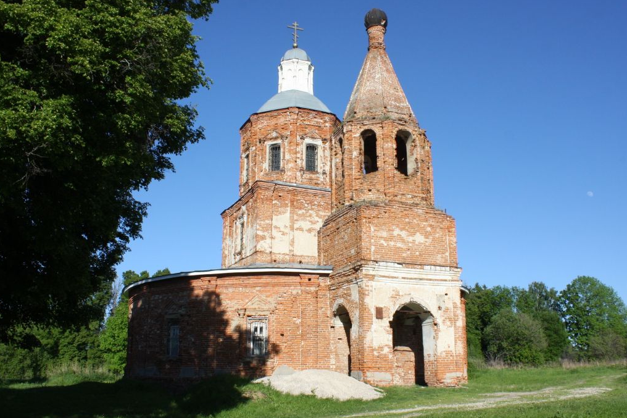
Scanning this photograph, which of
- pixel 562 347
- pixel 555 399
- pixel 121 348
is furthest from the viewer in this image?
pixel 562 347

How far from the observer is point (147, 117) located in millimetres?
9069

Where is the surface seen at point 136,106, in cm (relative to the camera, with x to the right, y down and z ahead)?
(-279, -161, 861)

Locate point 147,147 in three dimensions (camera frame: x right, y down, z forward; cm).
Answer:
(-315, -117, 1036)

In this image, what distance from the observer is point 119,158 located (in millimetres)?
8825

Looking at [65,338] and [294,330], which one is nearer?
[294,330]

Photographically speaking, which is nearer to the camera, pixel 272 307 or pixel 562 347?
pixel 272 307

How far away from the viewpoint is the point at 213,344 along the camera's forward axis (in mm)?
18501

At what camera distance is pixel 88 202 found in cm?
933

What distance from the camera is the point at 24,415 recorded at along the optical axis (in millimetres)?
12467

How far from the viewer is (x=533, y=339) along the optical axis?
49390 millimetres

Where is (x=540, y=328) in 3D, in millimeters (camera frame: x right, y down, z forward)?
(21355, 11249, 52213)

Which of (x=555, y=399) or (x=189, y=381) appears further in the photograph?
(x=189, y=381)

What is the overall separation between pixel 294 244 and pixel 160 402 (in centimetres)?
881

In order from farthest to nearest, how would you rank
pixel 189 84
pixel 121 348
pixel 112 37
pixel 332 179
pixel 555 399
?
pixel 121 348
pixel 332 179
pixel 555 399
pixel 189 84
pixel 112 37

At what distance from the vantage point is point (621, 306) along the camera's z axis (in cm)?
5947

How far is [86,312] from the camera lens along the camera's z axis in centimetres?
1332

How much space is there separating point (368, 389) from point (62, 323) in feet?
25.8

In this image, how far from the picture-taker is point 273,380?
1501 centimetres

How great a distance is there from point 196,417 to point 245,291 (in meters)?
6.70

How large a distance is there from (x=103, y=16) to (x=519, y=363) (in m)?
47.5

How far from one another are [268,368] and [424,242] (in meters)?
6.55

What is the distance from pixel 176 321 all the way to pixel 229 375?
12.5 ft
